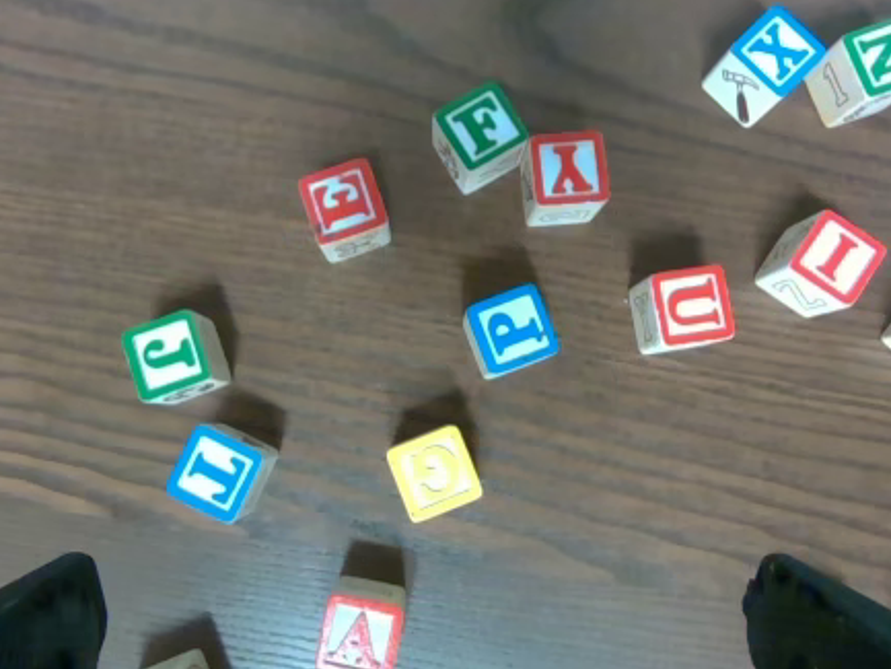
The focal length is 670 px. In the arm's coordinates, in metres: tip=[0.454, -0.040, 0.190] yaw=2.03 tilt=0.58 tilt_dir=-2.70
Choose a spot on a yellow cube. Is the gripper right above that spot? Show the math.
Yellow cube: pixel (429, 460)
Going straight down, the gripper lands at: (408, 494)
Error right in the picture: about 0.008 m
Error up in the picture: about 0.014 m
Picture right, in the arm's axes = (cos(yaw), sin(yaw)) = (cos(2.03), sin(2.03)) = (-0.443, 0.896)
Picture up, in the arm's axes = (-sin(yaw), cos(yaw)) = (-0.896, -0.443)
Move = error right * picture right + error up * picture up = 0.008 * (-0.443, 0.896) + 0.014 * (-0.896, -0.443) = (-0.016, 0.001) m
New position = tip + move = (0.454, -0.040) + (-0.016, 0.001) = (0.438, -0.039) m
Distance to move = sqrt((-0.016)^2 + 0.001^2) = 0.016 m
Lined up (within 0.02 m)? 0.016 < 0.02, so yes
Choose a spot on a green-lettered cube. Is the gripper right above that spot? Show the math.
Green-lettered cube: pixel (173, 344)
Going straight down, the gripper lands at: (408, 494)
Error right in the picture: about -0.094 m
Error up in the picture: about 0.058 m
Picture right, in the arm's axes = (cos(yaw), sin(yaw)) = (cos(2.03), sin(2.03)) = (-0.443, 0.896)
Picture up, in the arm's axes = (-sin(yaw), cos(yaw)) = (-0.896, -0.443)
Move = error right * picture right + error up * picture up = -0.094 * (-0.443, 0.896) + 0.058 * (-0.896, -0.443) = (-0.010, -0.110) m
New position = tip + move = (0.454, -0.040) + (-0.010, -0.110) = (0.444, -0.150) m
Distance to move = sqrt((-0.010)^2 + (-0.110)^2) = 0.110 m
Lined up (within 0.02 m)? 0.110 >= 0.02, so no
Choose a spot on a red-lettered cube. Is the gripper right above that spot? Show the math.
Red-lettered cube: pixel (338, 190)
Going straight down, the gripper lands at: (408, 494)
Error right in the picture: about -0.030 m
Error up in the picture: about 0.122 m
Picture right, in the arm's axes = (cos(yaw), sin(yaw)) = (cos(2.03), sin(2.03)) = (-0.443, 0.896)
Picture up, in the arm's axes = (-sin(yaw), cos(yaw)) = (-0.896, -0.443)
Move = error right * picture right + error up * picture up = -0.030 * (-0.443, 0.896) + 0.122 * (-0.896, -0.443) = (-0.096, -0.081) m
New position = tip + move = (0.454, -0.040) + (-0.096, -0.081) = (0.358, -0.121) m
Distance to move = sqrt((-0.096)^2 + (-0.081)^2) = 0.126 m
Lined up (within 0.02 m)? 0.126 >= 0.02, so no
